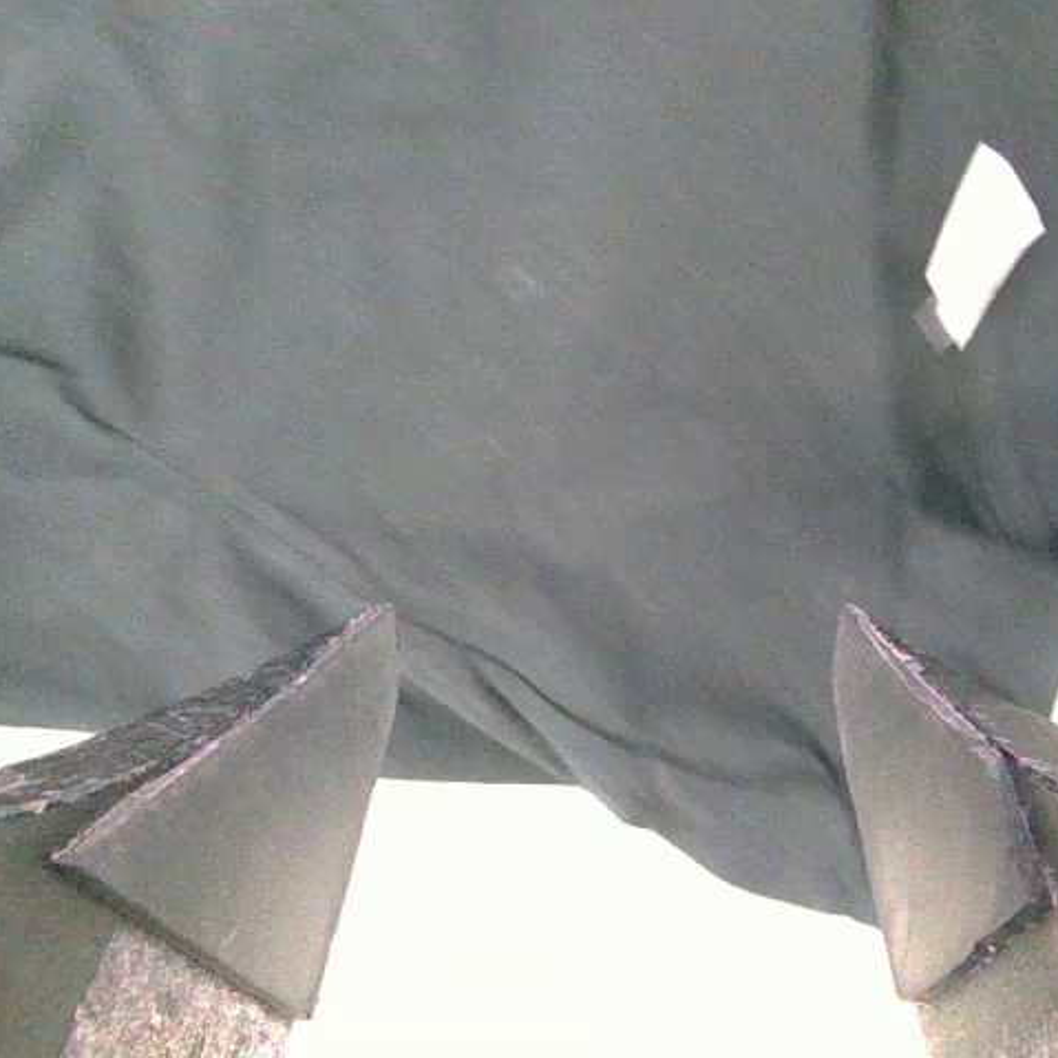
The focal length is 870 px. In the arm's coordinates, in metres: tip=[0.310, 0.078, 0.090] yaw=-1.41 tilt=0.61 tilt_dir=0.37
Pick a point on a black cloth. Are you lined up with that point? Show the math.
Black cloth: pixel (489, 316)
Going straight down, the gripper lands at: (670, 511)
Error right in the image ~ -0.046 m
Error up in the image ~ 0.049 m
Image right, in the arm's axes = (cos(yaw), sin(yaw)) = (cos(-1.41), sin(-1.41)) = (0.160, -0.987)
Image up, in the arm's axes = (-sin(yaw), cos(yaw)) = (0.987, 0.160)
Move = error right * image right + error up * image up = -0.046 * (0.160, -0.987) + 0.049 * (0.987, 0.160) = (0.041, 0.053) m
Goal = tip + move = (0.310, 0.078) + (0.041, 0.053) = (0.351, 0.131) m
Length of the move = sqrt(0.041**2 + 0.053**2) = 0.067 m
Lined up (within 0.02 m)? 0.067 >= 0.02, so no
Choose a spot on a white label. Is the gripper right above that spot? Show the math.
White label: pixel (990, 228)
Going straight down, the gripper lands at: (670, 511)
Error right in the image ~ 0.072 m
Error up in the image ~ 0.068 m
Image right, in the arm's axes = (cos(yaw), sin(yaw)) = (cos(-1.41), sin(-1.41)) = (0.160, -0.987)
Image up, in the arm's axes = (-sin(yaw), cos(yaw)) = (0.987, 0.160)
Move = error right * image right + error up * image up = 0.072 * (0.160, -0.987) + 0.068 * (0.987, 0.160) = (0.079, -0.060) m
Goal = tip + move = (0.310, 0.078) + (0.079, -0.060) = (0.389, 0.018) m
Length of the move = sqrt(0.079**2 + (-0.060)**2) = 0.099 m
Lined up (within 0.02 m)? 0.099 >= 0.02, so no
